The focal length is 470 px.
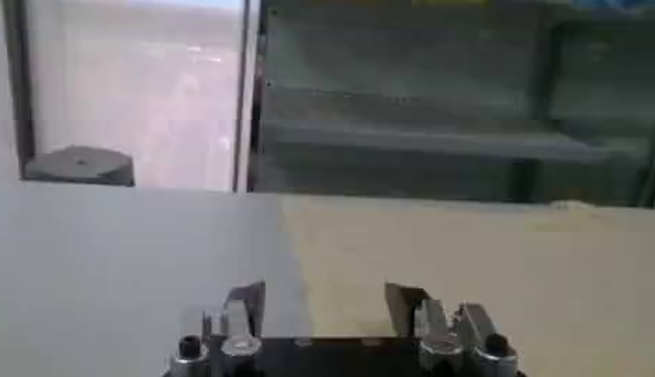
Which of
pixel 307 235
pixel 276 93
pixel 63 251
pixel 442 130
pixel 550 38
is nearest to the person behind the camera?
pixel 63 251

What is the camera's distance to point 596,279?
41.1cm

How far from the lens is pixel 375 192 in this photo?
4.943ft

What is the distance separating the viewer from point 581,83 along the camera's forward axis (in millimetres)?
1509

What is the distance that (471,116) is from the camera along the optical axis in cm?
135.7

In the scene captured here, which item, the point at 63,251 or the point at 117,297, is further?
the point at 63,251

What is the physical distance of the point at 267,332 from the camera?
11.16 inches

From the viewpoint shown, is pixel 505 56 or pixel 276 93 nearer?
pixel 276 93

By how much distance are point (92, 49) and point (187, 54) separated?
300 millimetres

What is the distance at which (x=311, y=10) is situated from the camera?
128.8cm

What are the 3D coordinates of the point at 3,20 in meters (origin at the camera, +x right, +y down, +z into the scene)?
(-0.993, -0.515, 1.347)

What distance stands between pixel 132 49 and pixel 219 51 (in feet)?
0.906

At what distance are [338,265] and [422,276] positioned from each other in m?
0.067

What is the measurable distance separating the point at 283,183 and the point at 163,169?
18.28 inches

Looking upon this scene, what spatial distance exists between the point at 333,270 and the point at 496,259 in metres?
0.154

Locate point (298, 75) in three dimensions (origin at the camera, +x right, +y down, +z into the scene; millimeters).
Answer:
(-86, -330, 1349)

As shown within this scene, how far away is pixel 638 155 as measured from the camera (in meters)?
1.168

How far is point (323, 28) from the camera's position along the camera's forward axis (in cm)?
131.3

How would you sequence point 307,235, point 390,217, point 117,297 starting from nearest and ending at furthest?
1. point 117,297
2. point 307,235
3. point 390,217

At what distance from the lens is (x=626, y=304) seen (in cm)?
37.7

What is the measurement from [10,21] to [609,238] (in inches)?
63.67

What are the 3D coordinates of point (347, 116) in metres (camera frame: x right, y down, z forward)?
(0.049, -0.182, 1.170)

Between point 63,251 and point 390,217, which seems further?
point 390,217
